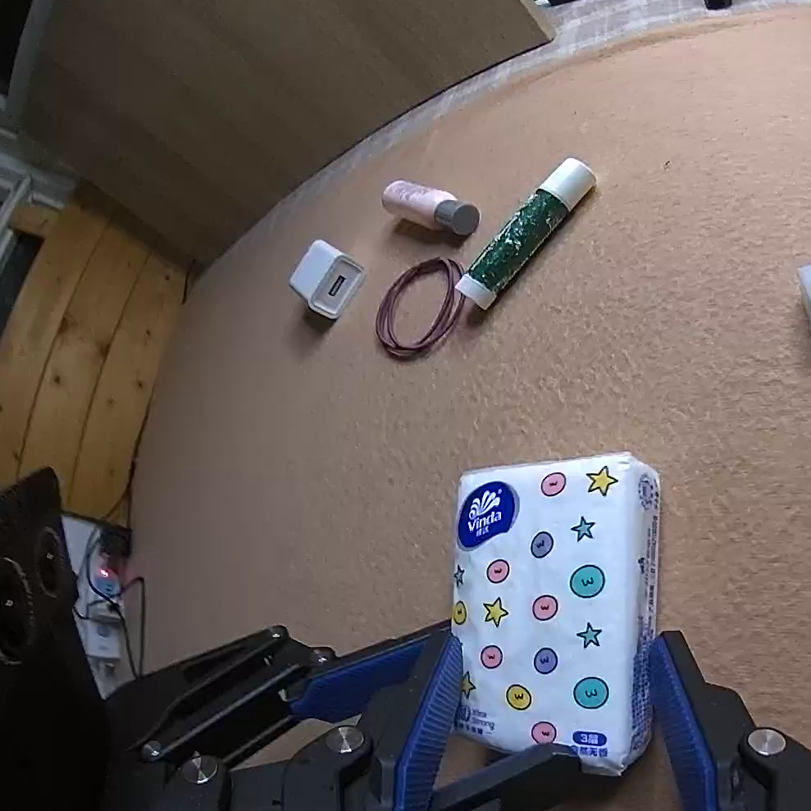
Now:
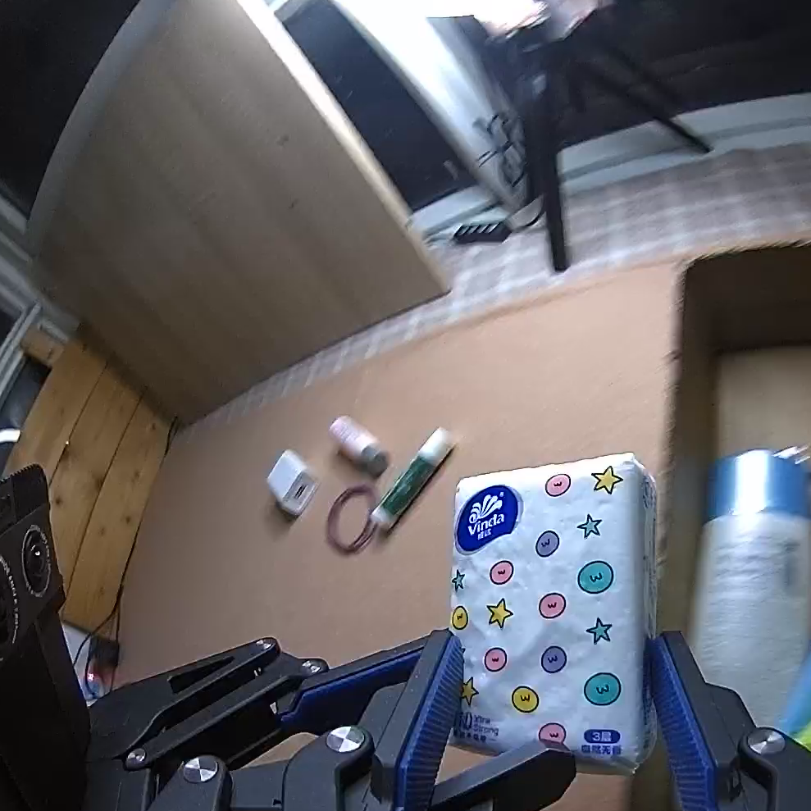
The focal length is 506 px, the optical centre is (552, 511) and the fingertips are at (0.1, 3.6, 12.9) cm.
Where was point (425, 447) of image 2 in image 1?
[546, 183]
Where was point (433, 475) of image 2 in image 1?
[561, 224]
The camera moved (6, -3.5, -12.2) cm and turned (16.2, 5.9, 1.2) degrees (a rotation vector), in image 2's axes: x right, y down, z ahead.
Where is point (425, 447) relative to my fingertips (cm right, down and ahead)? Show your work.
Same point in image 1: (546, 183)
Lens distortion: too large to triangulate
Depth by eye ≈ 31.4 cm
Right of the camera ≈ -8.1 cm
Down from the camera ≈ -4.1 cm
Offset = (right, down, depth) - fingertips = (-8.1, -4.1, 31.4) - (0.1, 3.6, 12.9) = (-8.2, -7.7, 18.5) cm
Is that point where the fingertips would close? no
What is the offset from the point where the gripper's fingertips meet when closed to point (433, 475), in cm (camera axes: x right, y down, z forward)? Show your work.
Same point in image 1: (561, 224)
Lens distortion: too large to triangulate
Depth by eye ≈ 32.2 cm
Right of the camera ≈ -7.8 cm
Down from the camera ≈ -2.3 cm
Offset = (right, down, depth) - fingertips = (-7.8, -2.3, 32.2) - (0.1, 3.6, 12.9) = (-7.9, -5.9, 19.3) cm
Is that point where the fingertips would close? no
